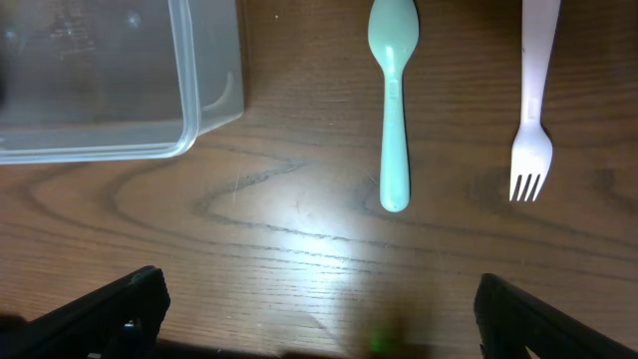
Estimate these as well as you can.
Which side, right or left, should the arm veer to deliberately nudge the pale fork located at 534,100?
right
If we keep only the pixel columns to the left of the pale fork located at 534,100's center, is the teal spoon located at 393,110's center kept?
yes
